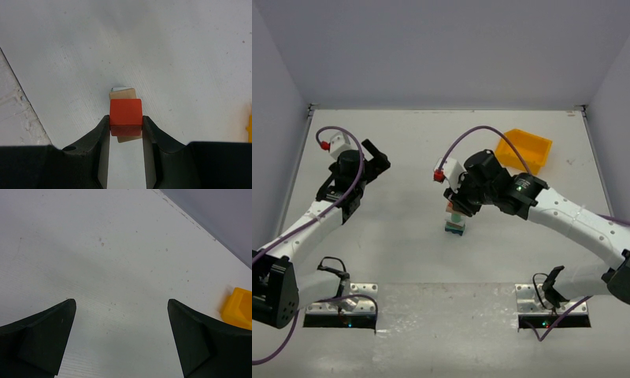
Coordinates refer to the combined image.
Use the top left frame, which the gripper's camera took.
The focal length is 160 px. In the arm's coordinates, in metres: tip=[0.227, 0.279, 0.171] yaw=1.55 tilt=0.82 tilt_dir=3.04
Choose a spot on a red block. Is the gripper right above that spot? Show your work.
Red block: pixel (125, 111)
Where the gripper would land: (127, 115)
Gap right in the picture ≈ -0.003 m
Gap up in the picture ≈ 0.005 m
Picture right, in the arm's axes = (cos(yaw), sin(yaw)) = (cos(1.55), sin(1.55)) = (0.021, 1.000)
Picture up, in the arm's axes = (-sin(yaw), cos(yaw)) = (-1.000, 0.021)
Move = gap right · picture right + gap up · picture up = -0.003 · (0.021, 1.000) + 0.005 · (-1.000, 0.021) = (-0.005, -0.003) m
New position = tip + move = (0.227, 0.279) + (-0.005, -0.003) = (0.222, 0.276) m
Distance to move = √((-0.005)² + (-0.003)²) = 0.006 m
Lined up (within 0.02 m)? 0.006 < 0.02, so yes
